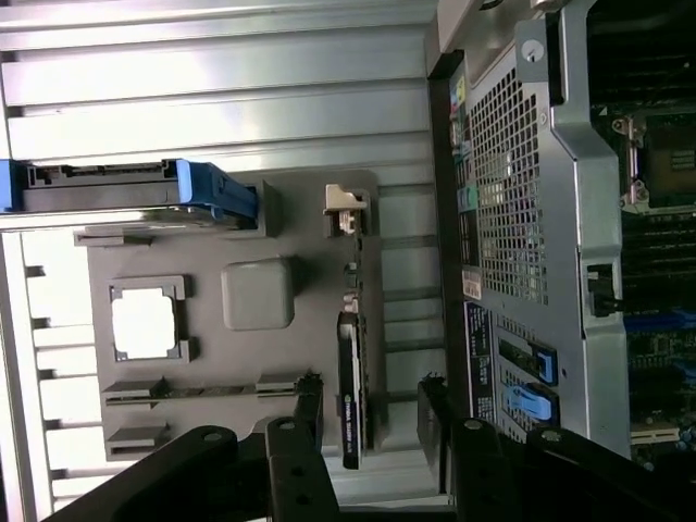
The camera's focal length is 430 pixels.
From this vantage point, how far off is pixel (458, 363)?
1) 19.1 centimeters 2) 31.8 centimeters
2
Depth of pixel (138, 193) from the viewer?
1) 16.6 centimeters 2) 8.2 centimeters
1
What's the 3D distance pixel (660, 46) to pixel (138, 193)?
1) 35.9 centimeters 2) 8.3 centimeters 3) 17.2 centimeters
1
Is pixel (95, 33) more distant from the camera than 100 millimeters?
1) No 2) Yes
2
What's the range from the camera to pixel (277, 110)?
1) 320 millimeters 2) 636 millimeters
1
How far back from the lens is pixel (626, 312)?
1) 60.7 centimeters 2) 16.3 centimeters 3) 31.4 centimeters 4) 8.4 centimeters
3
